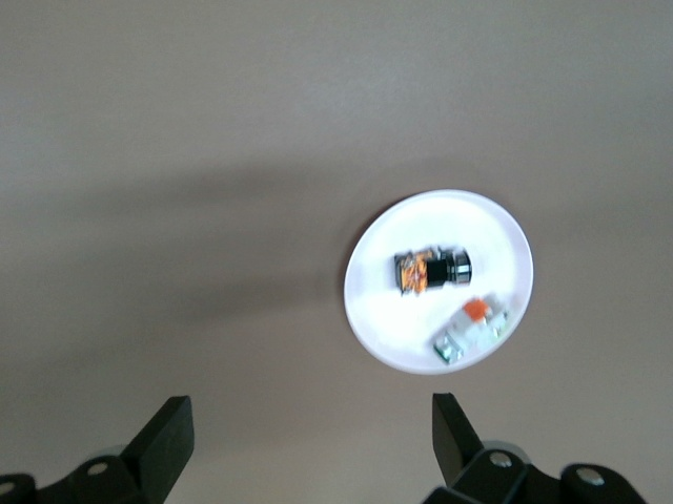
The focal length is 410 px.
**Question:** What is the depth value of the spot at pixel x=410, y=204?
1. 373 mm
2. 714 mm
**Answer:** 1

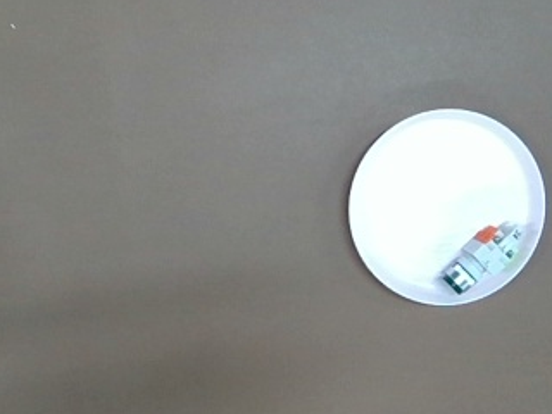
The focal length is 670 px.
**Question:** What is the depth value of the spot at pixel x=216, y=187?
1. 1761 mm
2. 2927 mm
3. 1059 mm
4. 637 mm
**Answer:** 4

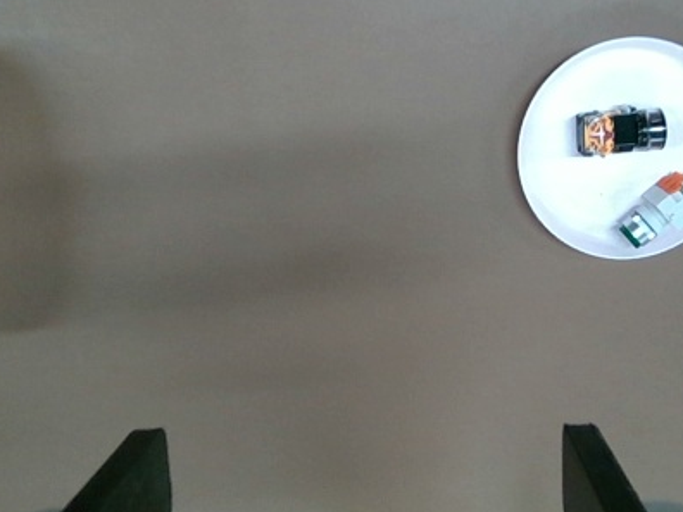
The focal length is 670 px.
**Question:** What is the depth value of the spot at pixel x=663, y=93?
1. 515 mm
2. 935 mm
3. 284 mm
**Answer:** 1

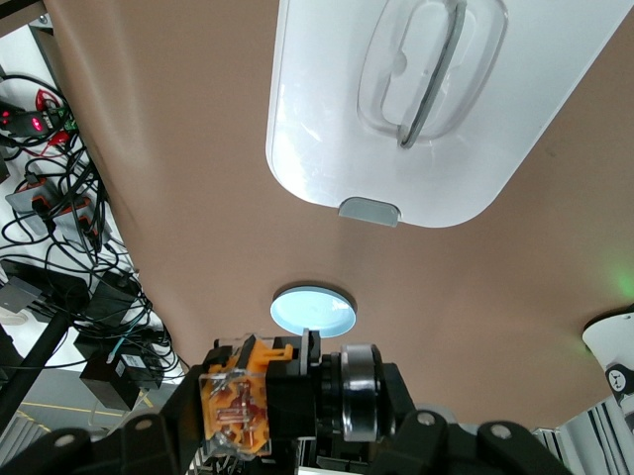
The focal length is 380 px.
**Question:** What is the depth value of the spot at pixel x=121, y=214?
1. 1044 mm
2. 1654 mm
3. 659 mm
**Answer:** 3

